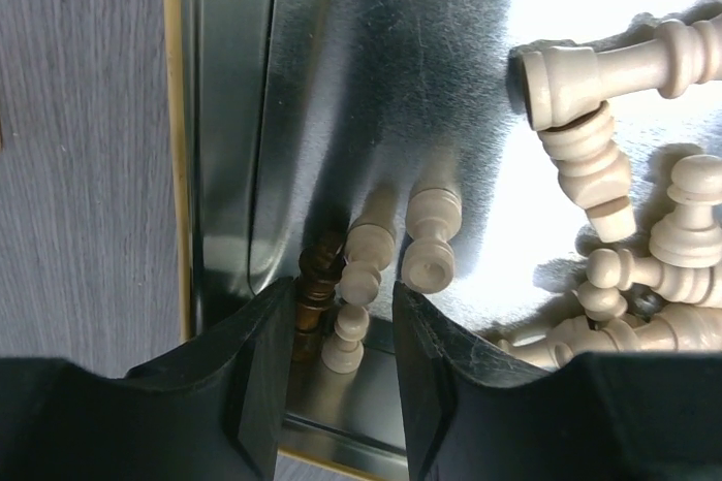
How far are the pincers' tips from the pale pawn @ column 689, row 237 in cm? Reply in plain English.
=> The pale pawn @ column 689, row 237 is 10 cm away.
